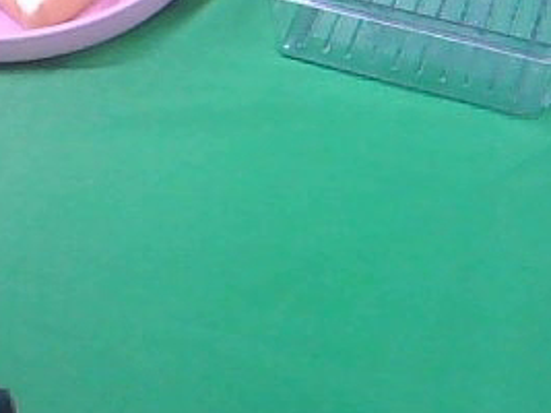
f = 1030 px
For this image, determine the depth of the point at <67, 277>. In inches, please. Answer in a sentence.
In camera coordinates, the point at <67, 277> has a depth of 16.0 inches.
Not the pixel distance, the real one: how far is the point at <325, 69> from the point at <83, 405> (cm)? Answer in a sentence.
The actual distance between the point at <325, 69> and the point at <83, 405> is close to 18.5 centimetres.
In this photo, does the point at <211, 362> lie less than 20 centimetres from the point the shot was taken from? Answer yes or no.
no
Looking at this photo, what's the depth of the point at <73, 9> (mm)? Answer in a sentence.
Looking through the camera, the point at <73, 9> is about 478 millimetres away.
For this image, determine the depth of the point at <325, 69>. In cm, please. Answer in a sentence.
The camera sees the point at <325, 69> at a depth of 46.6 centimetres.
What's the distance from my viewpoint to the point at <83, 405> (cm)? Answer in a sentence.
Looking through the camera, the point at <83, 405> is about 37.7 centimetres away.
